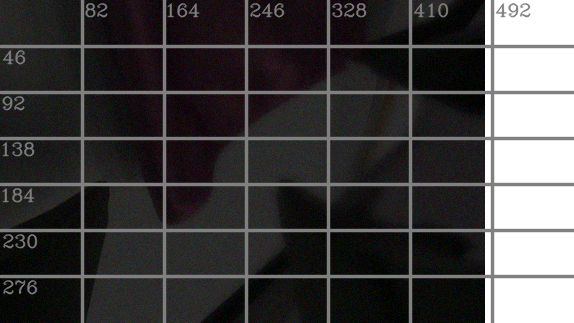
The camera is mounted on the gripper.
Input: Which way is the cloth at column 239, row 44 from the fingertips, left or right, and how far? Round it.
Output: Right 0.03 m
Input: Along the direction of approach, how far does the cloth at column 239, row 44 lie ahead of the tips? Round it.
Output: Approximately 0.09 m
